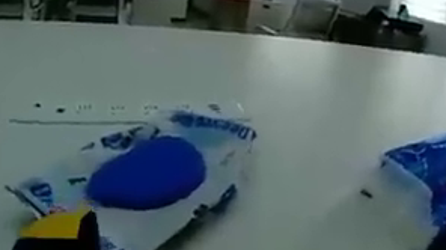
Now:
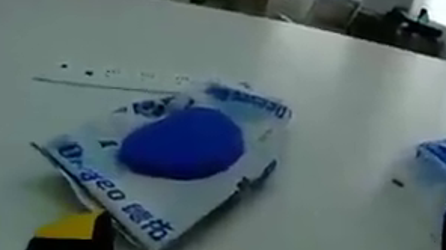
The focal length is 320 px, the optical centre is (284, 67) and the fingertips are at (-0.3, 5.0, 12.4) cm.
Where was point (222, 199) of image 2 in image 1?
[180, 227]
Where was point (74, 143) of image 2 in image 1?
[44, 183]
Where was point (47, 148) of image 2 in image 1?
[19, 189]
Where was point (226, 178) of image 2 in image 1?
[186, 205]
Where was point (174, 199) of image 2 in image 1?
[135, 229]
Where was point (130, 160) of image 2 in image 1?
[97, 194]
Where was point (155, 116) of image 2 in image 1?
[123, 148]
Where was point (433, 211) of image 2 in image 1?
[405, 220]
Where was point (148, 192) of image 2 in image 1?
[112, 223]
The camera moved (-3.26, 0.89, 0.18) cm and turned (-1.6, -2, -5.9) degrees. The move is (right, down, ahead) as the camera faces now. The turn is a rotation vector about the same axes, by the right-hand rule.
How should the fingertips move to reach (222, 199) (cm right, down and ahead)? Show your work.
Same point in image 1: (180, 227)
Lens distortion: too large to triangulate
Estimated depth ~ 18.6 cm
Right of the camera ~ -3.9 cm
Down from the camera ~ 8.3 cm
From the fingertips = (right, down, depth) - fingertips = (-3.9, 8.3, 18.6) - (-0.3, 5.0, 12.4) = (-3.6, 3.3, 6.2) cm
Would closing now pinch that exact spot? no
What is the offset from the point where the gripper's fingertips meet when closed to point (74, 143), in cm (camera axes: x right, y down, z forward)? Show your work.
Same point in image 1: (44, 183)
Lens distortion: too large to triangulate
Estimated depth ~ 17.5 cm
Right of the camera ~ -14.0 cm
Down from the camera ~ 5.1 cm
From the fingertips = (right, down, depth) - fingertips = (-14.0, 5.1, 17.5) - (-0.3, 5.0, 12.4) = (-13.7, 0.1, 5.1) cm
Would closing now pinch that exact spot? no
